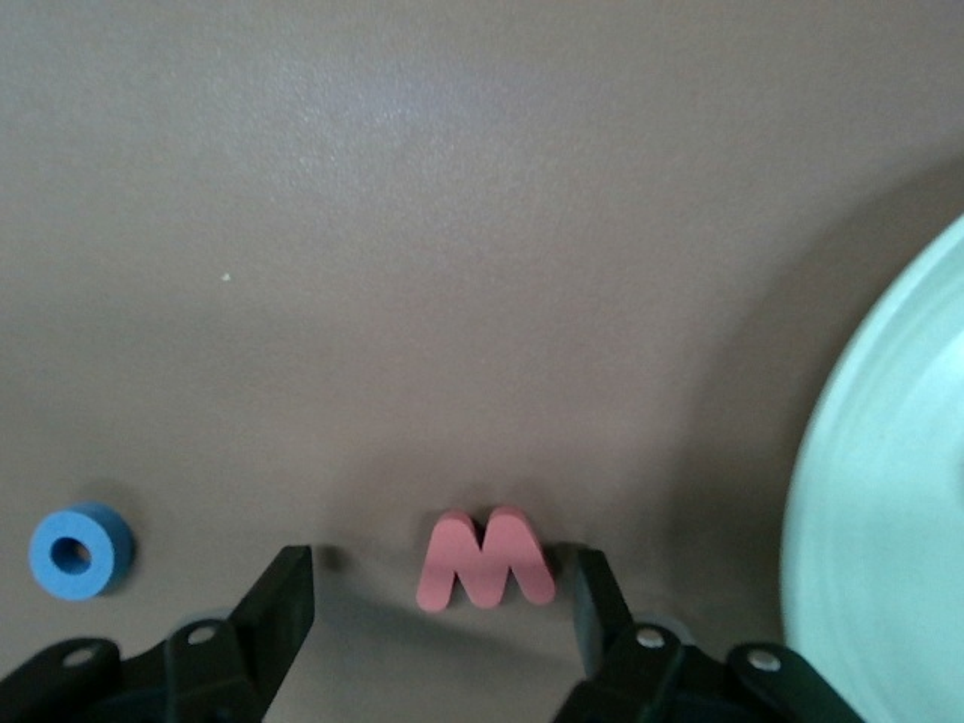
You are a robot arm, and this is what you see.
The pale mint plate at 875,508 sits 11.0 cm from the gripper's fingertips.
